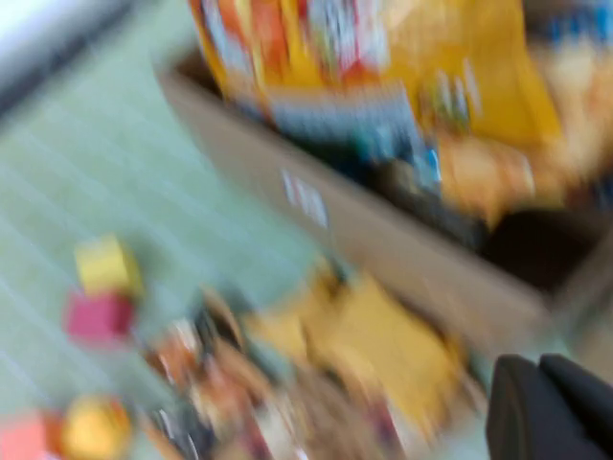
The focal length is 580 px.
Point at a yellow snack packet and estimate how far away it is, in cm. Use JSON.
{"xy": [324, 69], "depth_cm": 32.3}
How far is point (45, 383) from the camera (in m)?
0.45
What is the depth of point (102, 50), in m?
0.60
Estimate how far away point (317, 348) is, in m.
0.38
